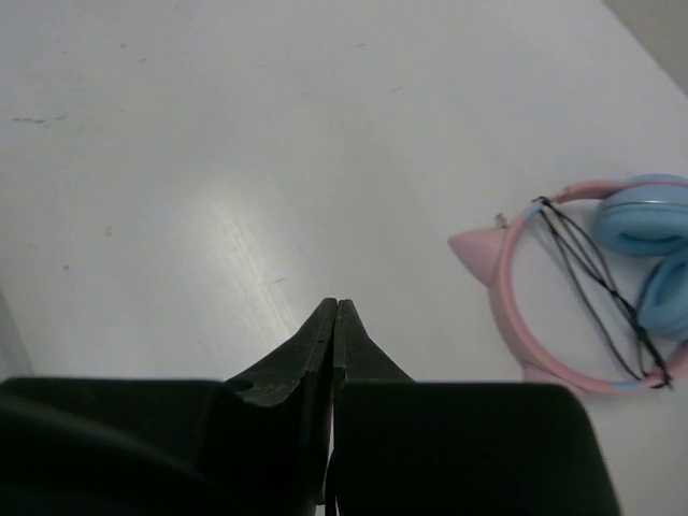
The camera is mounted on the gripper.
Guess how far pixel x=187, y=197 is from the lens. It's roughly 0.355 meters from the lens.
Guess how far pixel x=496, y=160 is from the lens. It's roughly 0.412 meters from the lens.
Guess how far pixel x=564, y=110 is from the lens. It's roughly 0.446 meters from the lens.
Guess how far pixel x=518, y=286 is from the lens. It's roughly 0.369 meters from the lens.
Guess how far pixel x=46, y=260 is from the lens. It's roughly 0.322 meters from the lens.
